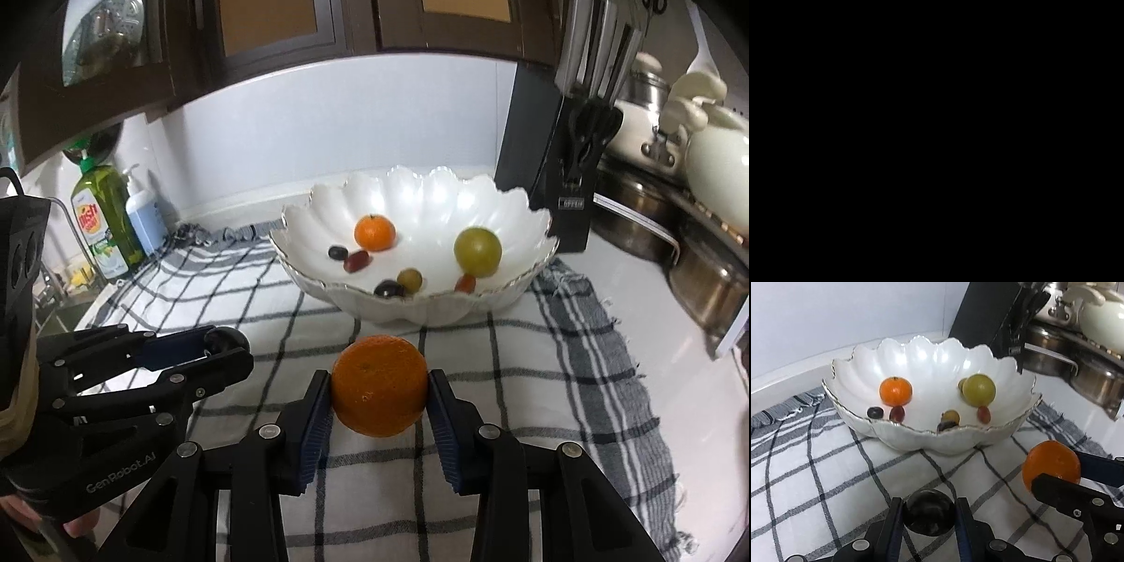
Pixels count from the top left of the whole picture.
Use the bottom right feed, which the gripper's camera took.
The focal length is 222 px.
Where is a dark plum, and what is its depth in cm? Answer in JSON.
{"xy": [928, 512], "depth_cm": 11.0}
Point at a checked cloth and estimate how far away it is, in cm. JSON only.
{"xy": [787, 491], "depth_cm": 20.3}
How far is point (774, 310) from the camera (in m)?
0.24
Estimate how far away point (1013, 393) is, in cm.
30.0
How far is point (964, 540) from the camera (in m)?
0.09
